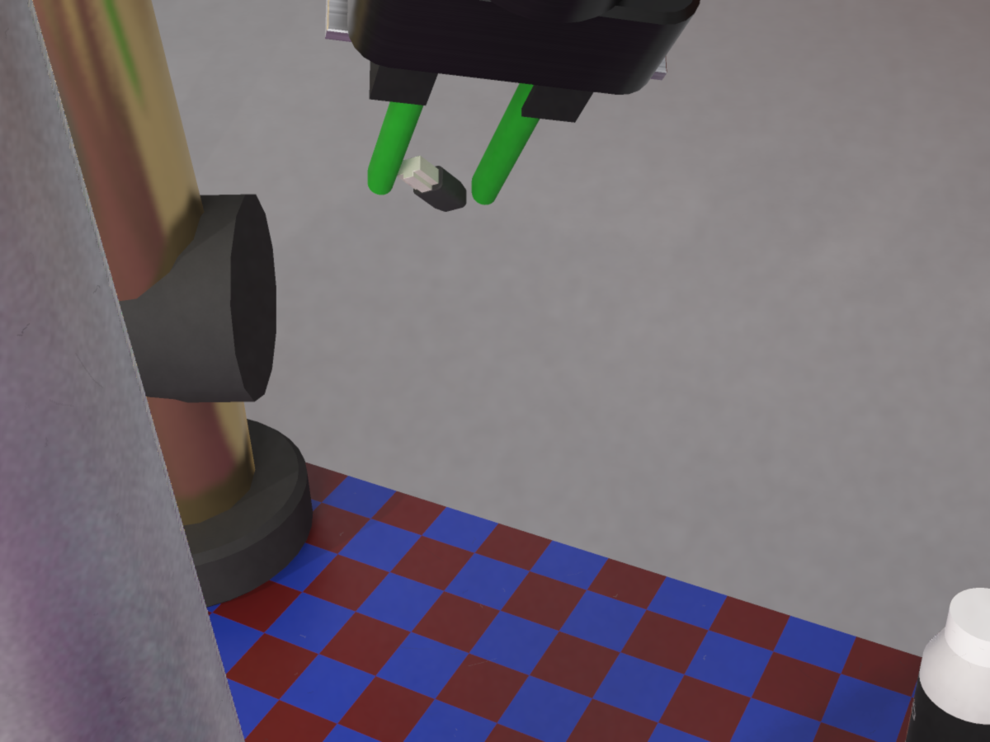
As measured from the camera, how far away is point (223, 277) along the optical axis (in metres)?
0.57

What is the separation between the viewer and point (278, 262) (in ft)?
8.04

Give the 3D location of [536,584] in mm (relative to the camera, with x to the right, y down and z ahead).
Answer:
(21, 107, 652)

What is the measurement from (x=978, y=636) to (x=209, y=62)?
3.18 metres

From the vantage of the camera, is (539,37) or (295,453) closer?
(539,37)

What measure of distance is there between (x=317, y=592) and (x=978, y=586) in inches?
48.68

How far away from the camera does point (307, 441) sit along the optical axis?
196.7cm

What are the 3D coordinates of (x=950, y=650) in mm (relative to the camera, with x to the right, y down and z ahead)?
(175, 108, 501)

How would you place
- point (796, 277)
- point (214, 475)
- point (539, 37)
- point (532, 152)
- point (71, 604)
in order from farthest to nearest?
point (532, 152)
point (796, 277)
point (214, 475)
point (539, 37)
point (71, 604)

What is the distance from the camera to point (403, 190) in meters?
2.70

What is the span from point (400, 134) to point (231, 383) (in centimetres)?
15.4

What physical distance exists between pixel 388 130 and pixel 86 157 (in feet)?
0.40

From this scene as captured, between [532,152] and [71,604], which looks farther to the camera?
[532,152]

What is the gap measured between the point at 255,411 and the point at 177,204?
1.51m

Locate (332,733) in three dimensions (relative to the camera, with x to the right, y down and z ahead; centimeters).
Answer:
(-7.2, 16.0, 57.6)

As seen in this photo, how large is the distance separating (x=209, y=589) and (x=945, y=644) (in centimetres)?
34.0

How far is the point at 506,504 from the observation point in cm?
182.5

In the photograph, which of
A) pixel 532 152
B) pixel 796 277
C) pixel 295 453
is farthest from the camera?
pixel 532 152

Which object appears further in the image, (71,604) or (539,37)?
(539,37)

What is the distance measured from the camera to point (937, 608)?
162.5cm

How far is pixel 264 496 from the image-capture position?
0.66 m

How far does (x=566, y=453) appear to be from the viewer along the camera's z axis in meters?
1.92

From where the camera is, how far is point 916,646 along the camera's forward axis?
157.2 cm
